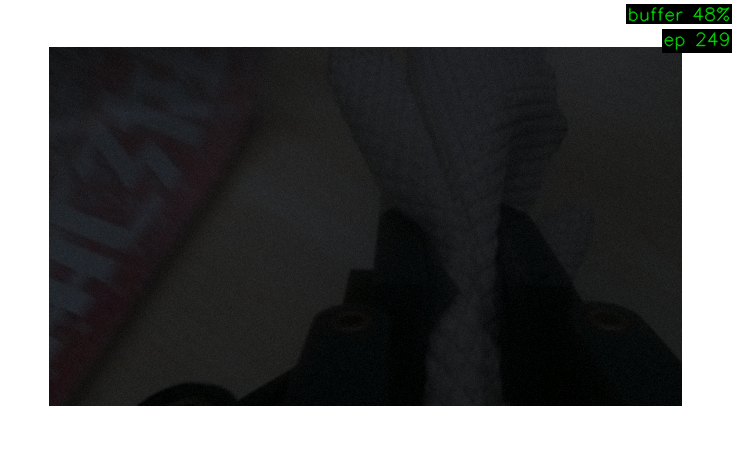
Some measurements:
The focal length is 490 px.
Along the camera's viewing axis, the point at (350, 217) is 17.1 cm out.
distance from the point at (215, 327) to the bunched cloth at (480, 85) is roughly 11.1 cm
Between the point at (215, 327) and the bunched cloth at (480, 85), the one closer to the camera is the bunched cloth at (480, 85).
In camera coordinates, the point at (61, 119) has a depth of 19.6 cm.
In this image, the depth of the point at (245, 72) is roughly 19.6 cm.
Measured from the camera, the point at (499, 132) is 9.4 cm away.
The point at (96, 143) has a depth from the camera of 18.8 cm.
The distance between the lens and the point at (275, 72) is 20.3 cm.
